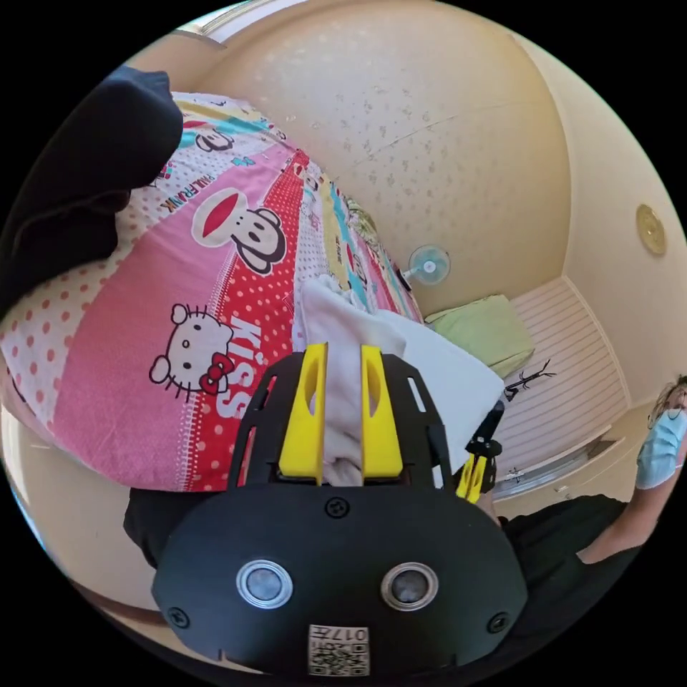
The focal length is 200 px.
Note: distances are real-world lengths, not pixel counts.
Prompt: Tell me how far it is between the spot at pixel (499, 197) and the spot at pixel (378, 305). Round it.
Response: 226 cm.

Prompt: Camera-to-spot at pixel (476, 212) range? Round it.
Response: 172 cm.

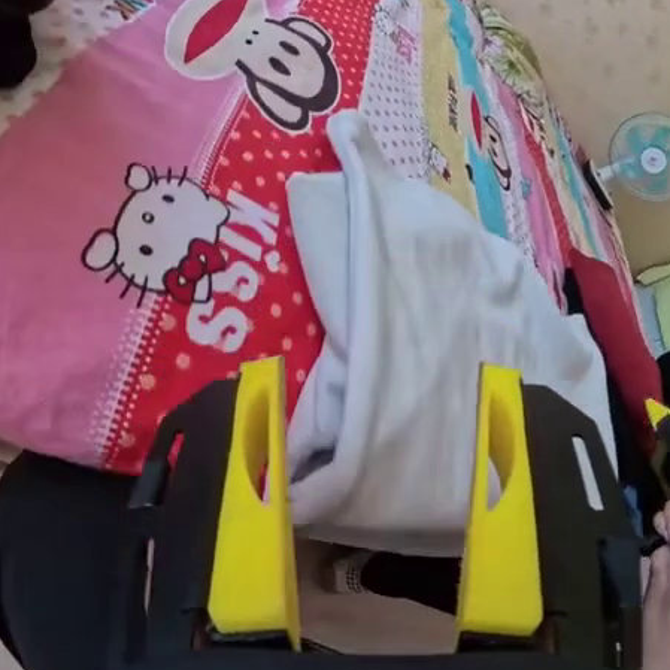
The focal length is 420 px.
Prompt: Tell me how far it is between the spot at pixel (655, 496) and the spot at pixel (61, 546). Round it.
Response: 125 cm.

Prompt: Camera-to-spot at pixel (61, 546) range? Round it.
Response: 24 cm.

